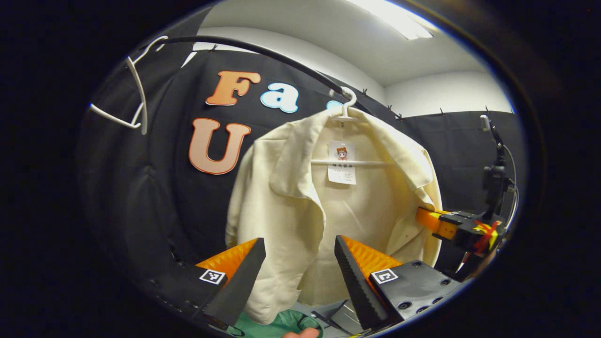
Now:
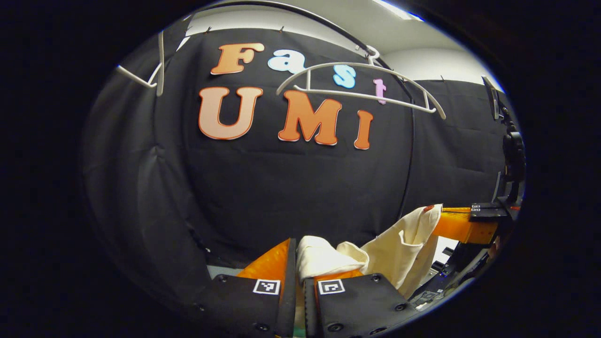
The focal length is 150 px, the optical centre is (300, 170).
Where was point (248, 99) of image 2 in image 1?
[236, 137]
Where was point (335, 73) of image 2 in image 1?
hidden
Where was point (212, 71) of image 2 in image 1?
[207, 101]
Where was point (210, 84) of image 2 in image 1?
[204, 115]
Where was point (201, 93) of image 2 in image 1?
[194, 122]
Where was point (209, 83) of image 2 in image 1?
[203, 113]
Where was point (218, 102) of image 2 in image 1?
[208, 135]
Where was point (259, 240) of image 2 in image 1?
hidden
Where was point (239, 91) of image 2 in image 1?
[229, 127]
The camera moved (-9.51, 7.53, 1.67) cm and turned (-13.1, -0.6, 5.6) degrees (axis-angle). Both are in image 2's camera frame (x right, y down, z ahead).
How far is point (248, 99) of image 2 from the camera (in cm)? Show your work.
Match in image 1: (236, 137)
Lens distortion: too large to triangulate
Depth by eye ~ 65.5 cm
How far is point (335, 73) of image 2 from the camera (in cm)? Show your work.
Match in image 1: hidden, so can't triangulate
Depth by eye ~ 76.4 cm
